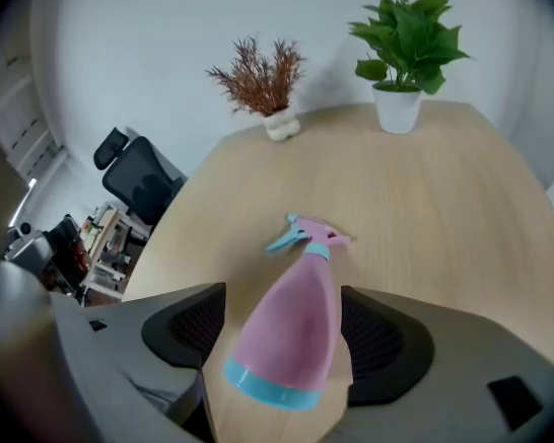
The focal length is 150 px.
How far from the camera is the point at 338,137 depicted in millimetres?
329

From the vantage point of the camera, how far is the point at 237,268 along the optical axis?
0.255 m

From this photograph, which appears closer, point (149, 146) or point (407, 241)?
point (407, 241)

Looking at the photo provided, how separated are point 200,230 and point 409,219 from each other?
1.374ft

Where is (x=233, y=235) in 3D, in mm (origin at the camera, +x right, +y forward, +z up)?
(-86, 301, -29)

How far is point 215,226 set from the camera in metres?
0.343

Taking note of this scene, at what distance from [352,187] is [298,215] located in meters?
0.104

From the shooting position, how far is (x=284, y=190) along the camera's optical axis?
30.6 centimetres

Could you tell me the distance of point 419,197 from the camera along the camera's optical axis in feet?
0.577

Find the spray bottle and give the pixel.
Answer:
(293, 325)

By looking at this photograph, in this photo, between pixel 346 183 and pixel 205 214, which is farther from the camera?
pixel 205 214

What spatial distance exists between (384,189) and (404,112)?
179 mm

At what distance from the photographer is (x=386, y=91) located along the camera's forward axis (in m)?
0.190

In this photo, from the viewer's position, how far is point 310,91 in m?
0.407

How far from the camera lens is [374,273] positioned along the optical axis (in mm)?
160

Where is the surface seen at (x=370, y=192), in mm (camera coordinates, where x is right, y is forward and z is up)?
(149, 217, 45)

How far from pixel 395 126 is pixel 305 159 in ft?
0.703
